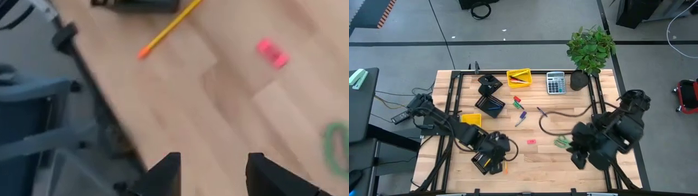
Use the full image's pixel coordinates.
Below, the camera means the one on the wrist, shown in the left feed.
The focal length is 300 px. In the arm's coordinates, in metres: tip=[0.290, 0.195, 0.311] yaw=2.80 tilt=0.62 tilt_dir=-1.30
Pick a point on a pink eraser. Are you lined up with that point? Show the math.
Pink eraser: at (272, 52)
Going straight down, the gripper lands at: (284, 157)
Gap right in the image ≈ -0.011 m
Gap up in the image ≈ 0.152 m
Image right, in the arm's axes = (cos(yaw), sin(yaw)) = (cos(2.80), sin(2.80)) = (-0.942, 0.335)
Image up, in the arm's axes = (-sin(yaw), cos(yaw)) = (-0.335, -0.942)
Move = gap right × image right + gap up × image up = -0.011 × (-0.942, 0.335) + 0.152 × (-0.335, -0.942) = (-0.041, -0.147) m
New position = tip + move = (0.290, 0.195) + (-0.041, -0.147) = (0.249, 0.048) m
Length of the move = √((-0.041)² + (-0.147)²) = 0.153 m
Lined up (within 0.02 m)? 0.153 ≥ 0.02, so no
